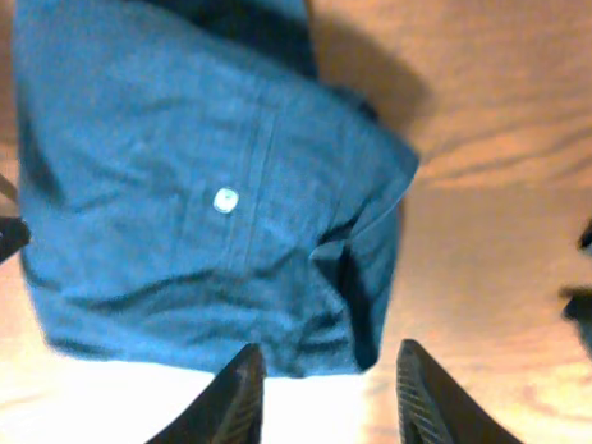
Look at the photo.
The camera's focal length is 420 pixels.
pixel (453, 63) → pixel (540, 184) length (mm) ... 117
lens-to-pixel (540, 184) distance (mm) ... 309
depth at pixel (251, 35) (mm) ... 297
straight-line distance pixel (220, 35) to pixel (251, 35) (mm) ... 22
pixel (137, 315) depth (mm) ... 294
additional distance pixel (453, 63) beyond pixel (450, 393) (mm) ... 227
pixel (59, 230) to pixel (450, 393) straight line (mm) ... 281
